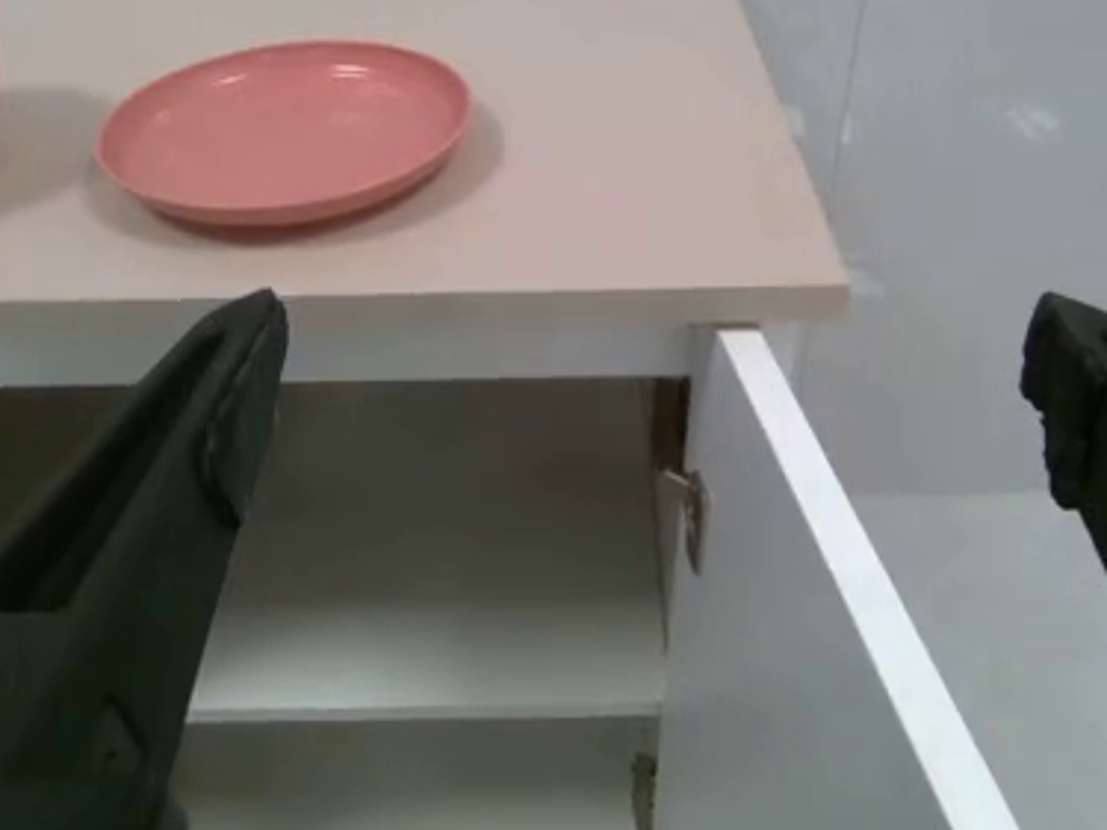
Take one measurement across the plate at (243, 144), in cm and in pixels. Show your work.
True size ≈ 16.4 cm
Edges: (104, 170), (470, 104)
Size in the image = √((470 - 104)² + (170 - 104)²) = 372 px
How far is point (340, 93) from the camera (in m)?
0.494
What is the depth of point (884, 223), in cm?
106.1
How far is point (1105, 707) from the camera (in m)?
1.021
